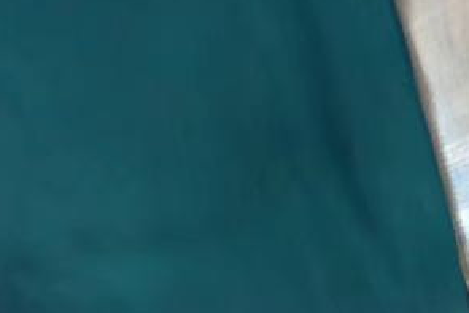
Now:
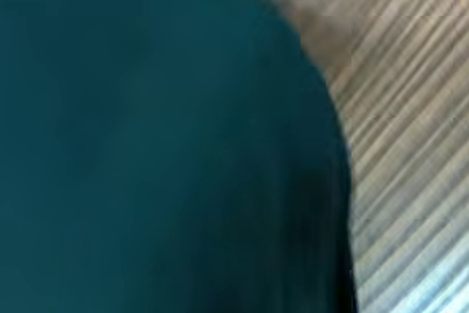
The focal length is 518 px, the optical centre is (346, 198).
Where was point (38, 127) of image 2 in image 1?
[284, 108]
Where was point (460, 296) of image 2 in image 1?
out of view
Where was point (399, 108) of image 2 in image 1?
out of view
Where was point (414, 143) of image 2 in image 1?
out of view
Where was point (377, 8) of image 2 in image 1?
out of view
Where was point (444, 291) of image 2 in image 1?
out of view
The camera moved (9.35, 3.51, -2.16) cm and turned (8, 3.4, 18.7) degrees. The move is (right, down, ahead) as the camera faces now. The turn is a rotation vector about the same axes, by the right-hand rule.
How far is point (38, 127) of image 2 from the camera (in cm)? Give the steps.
Same point in image 1: (284, 108)
Lens distortion: small
Without the rotation = (284, 108) rotated by (-8, -3.4, -18.7) degrees = (240, 209)
Disparity in x = 240 − 38 = 202 px
Pixels from centre = 240 − 346 = -106 px
Depth = (focal length × move right − pixels from centre × move ahead) / disparity = (518 × 9.35 − (-106) × (-2.16)) / 202 = (4843.3 − 228.96) / 202 = 4614.34 / 202 = 22.8 cm
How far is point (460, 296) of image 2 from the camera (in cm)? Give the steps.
Same point in image 1: out of view, so can't triangulate
Estimated depth ≈ 20.5 cm
